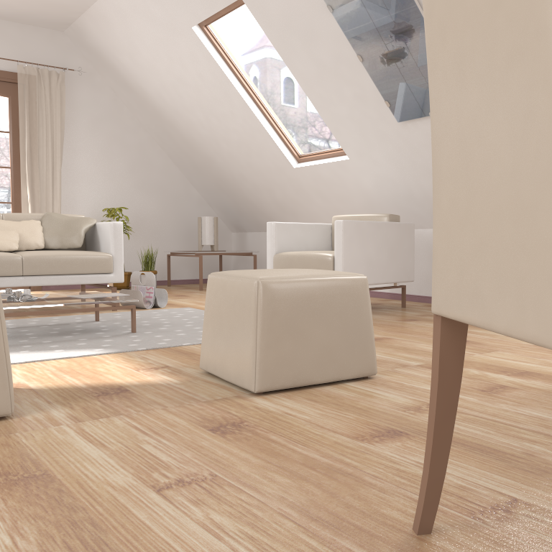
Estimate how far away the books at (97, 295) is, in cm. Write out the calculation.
Endpoints: (67, 296), (127, 295)
Actual size ≈ 33.8 cm
Size in the image = √((127 - 67)² + (296 - 295)²) = 60 px
Focal length ≈ 640 px
Distance from the camera = focal length · actual size / size in the image = 640 · 33.8 / 60 = 360.5 cm
